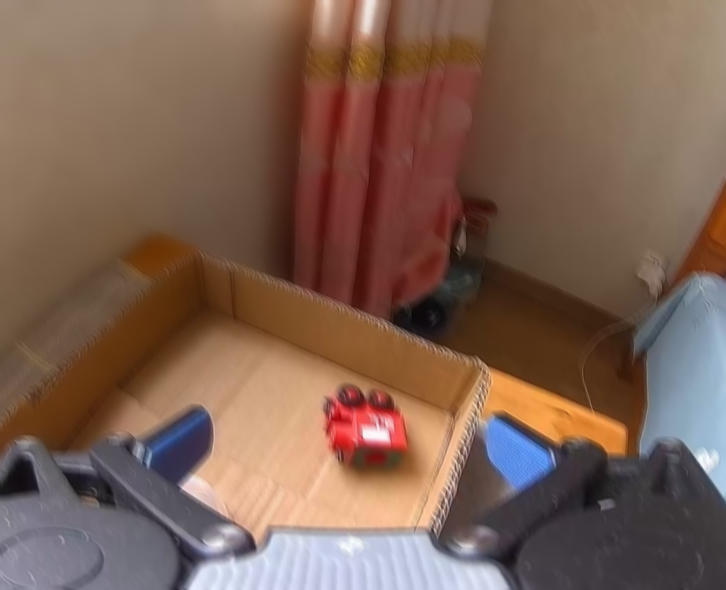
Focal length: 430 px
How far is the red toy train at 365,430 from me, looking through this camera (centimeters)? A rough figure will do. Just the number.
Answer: 26
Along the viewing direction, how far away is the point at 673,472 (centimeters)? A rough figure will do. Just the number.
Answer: 7
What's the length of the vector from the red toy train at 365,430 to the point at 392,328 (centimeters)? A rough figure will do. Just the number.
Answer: 8
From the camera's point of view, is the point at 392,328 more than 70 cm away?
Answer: No
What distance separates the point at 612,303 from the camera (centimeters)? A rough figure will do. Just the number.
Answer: 124
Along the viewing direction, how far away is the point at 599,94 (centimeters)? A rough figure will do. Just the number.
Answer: 92
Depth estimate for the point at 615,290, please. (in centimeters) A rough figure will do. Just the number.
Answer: 120
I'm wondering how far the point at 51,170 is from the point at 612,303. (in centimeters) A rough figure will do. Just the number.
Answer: 145
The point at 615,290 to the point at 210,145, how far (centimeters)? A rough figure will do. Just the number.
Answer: 124
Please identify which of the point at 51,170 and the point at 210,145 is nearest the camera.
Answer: point at 51,170
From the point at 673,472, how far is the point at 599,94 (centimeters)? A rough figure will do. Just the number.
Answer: 117
